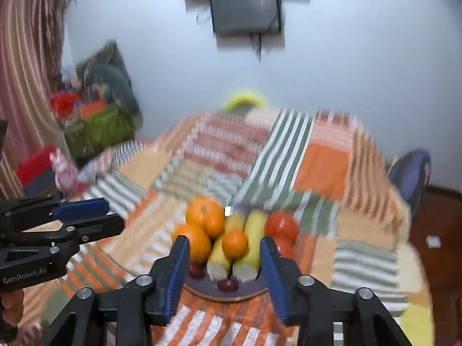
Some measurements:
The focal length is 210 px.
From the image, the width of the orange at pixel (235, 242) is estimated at 3.4 centimeters.
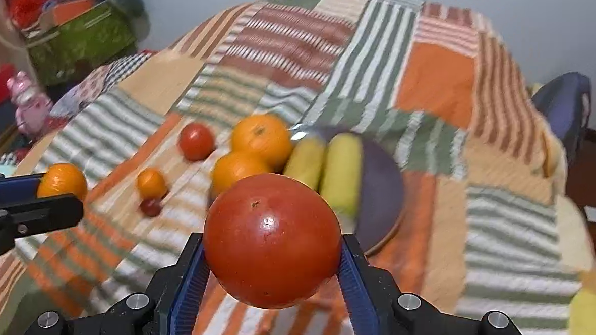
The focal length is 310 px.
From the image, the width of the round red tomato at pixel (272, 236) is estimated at 4.5 centimeters.
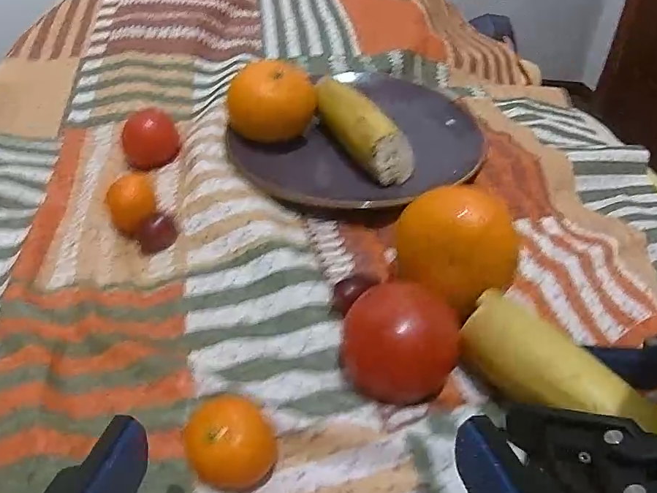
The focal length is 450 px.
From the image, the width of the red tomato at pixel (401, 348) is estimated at 4.6 centimeters.
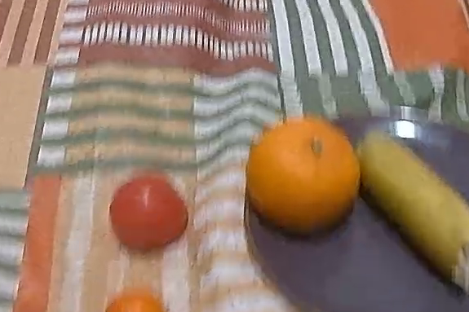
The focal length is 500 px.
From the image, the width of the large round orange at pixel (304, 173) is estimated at 6.5 centimeters.
